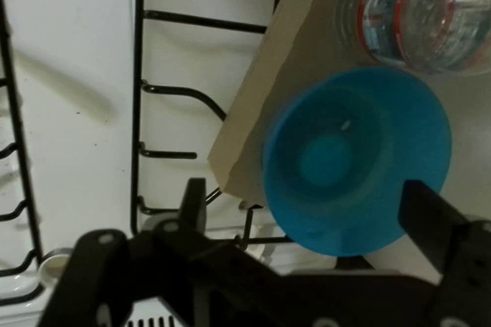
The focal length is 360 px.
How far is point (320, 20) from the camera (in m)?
0.241
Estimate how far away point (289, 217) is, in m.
0.256
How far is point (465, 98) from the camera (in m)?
0.300
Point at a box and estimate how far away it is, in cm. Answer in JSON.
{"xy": [256, 109], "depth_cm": 26.1}
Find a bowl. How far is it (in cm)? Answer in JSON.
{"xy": [349, 168], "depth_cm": 27.8}
